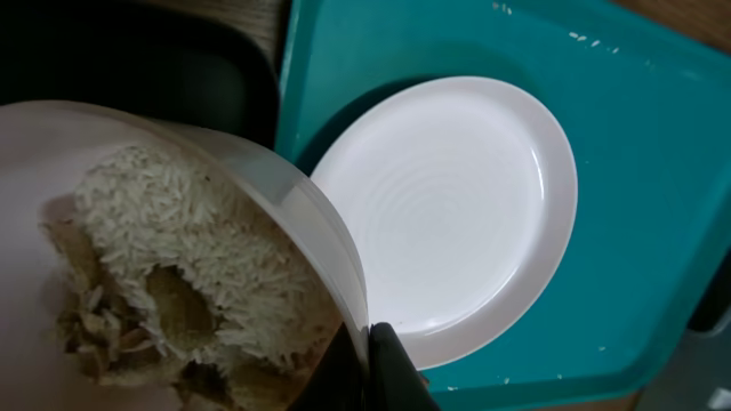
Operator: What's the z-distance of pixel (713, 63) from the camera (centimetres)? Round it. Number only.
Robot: 25
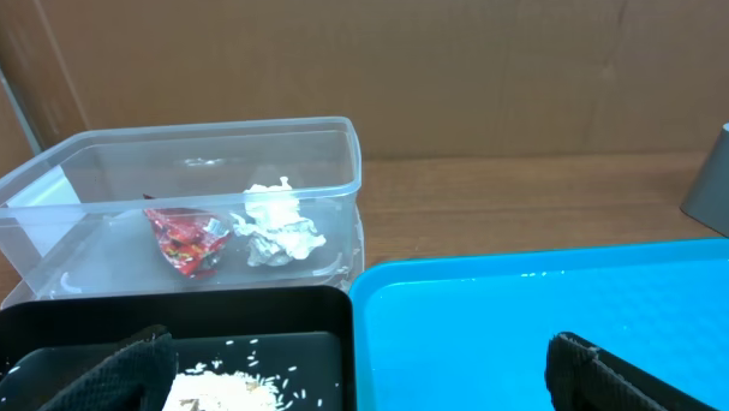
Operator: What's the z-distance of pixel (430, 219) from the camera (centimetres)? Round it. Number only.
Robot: 46
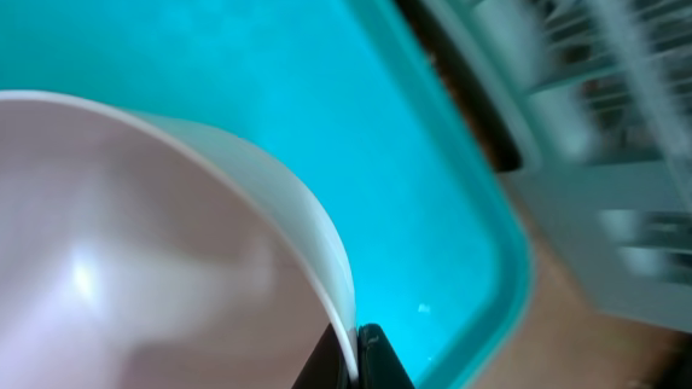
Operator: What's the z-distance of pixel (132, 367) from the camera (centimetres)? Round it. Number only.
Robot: 13
